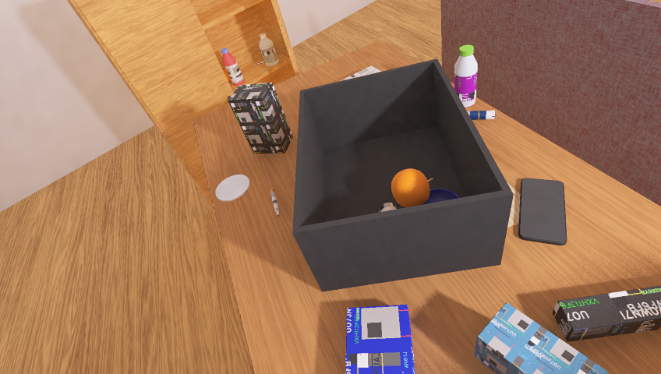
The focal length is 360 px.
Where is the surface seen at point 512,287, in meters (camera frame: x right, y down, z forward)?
(0.281, 0.156, 0.550)

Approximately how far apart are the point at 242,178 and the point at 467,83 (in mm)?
588

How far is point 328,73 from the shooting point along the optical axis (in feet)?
3.870

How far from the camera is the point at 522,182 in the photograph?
67.5 cm

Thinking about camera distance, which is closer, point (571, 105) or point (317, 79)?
point (571, 105)

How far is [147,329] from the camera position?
5.140 feet

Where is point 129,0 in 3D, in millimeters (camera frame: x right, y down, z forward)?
(-692, -643, 1228)

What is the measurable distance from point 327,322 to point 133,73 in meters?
1.233

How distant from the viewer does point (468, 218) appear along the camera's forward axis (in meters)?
0.495

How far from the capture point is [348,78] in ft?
3.502

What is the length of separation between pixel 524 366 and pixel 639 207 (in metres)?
0.383

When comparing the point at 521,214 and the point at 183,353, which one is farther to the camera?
the point at 183,353

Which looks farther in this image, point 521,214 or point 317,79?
point 317,79

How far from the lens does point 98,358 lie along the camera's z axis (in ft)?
4.996

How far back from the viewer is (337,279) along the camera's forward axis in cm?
59.3

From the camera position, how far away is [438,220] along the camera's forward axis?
49.5 cm

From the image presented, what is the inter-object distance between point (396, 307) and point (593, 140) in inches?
31.74

